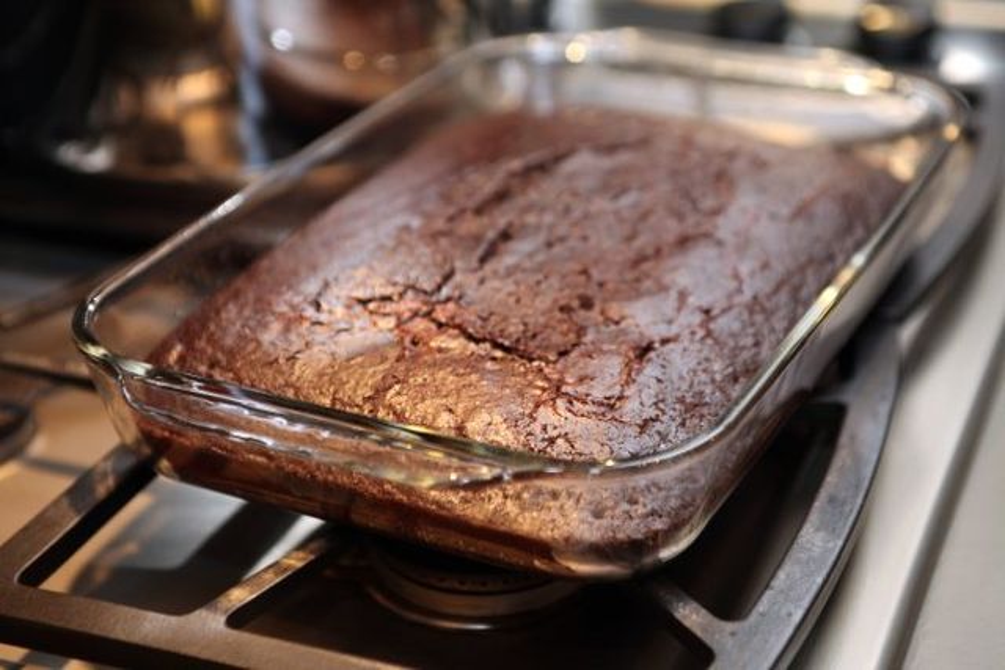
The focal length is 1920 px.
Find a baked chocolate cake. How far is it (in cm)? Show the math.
Pixel: (533, 322)
Edges: (149, 435), (891, 203)
Size in pixels = sqrt((891 - 149)^2 + (435 - 203)^2) = 777 px
Actual size: about 30.6 cm
Depth = focal length * actual size / size in pixels = 1920 * 30.6 / 777 = 75.6 cm
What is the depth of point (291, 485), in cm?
69.0
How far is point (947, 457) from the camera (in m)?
0.77
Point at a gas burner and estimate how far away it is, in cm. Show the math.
Pixel: (457, 589)
Edges: (374, 575), (570, 595)
Size in pixels = sqrt((570 - 374)^2 + (595 - 575)^2) = 197 px
Actual size: about 7.2 cm
Depth = focal length * actual size / size in pixels = 1920 * 7.2 / 197 = 70.2 cm
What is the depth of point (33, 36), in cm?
94.1
